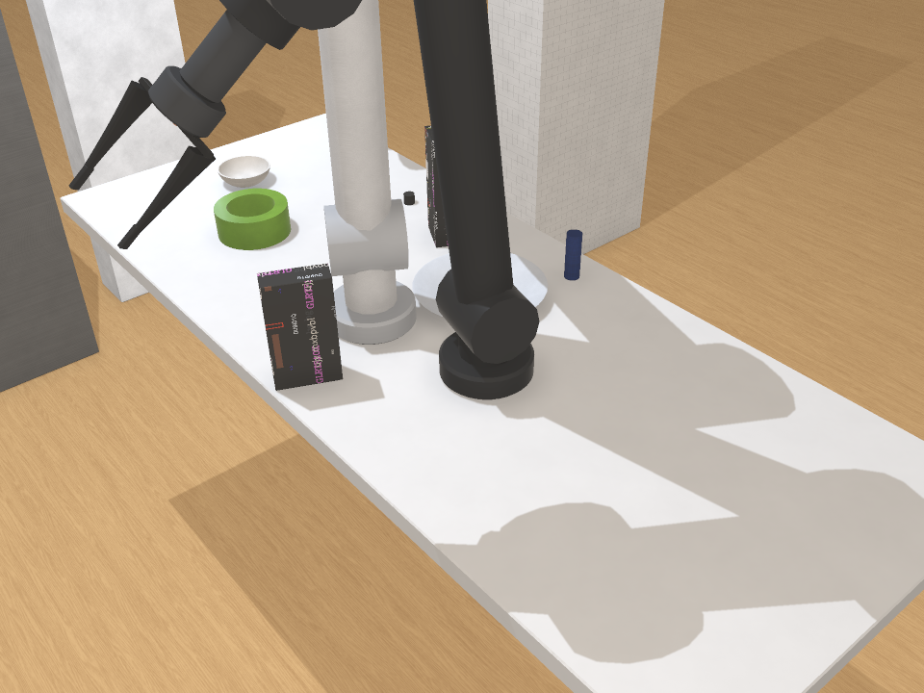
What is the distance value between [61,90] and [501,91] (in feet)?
3.735

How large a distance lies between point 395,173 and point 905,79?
3192 millimetres

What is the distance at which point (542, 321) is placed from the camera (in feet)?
4.490

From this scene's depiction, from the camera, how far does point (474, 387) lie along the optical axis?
121.9 cm

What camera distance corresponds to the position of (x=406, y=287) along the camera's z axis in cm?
138.0

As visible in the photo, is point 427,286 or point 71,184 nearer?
point 71,184

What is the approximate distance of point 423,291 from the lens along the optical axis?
1407 millimetres

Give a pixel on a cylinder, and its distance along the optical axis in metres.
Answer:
[573,254], 1.426 metres

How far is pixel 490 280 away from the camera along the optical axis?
45.30 inches

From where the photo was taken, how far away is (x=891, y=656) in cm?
183.3

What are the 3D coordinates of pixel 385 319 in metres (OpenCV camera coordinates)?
(-0.103, -0.037, 1.317)

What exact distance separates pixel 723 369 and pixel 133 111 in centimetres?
78.1

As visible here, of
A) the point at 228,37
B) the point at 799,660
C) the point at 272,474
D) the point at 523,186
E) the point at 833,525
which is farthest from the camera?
the point at 523,186

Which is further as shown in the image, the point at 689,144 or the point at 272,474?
the point at 689,144

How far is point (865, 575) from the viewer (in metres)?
1.000

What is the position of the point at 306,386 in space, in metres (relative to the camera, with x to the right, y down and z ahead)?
(-0.199, 0.051, 1.259)

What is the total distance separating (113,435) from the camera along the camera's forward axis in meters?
2.360

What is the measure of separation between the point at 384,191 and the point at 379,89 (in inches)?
5.14

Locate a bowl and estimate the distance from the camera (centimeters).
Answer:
(243, 170), 174.1 centimeters
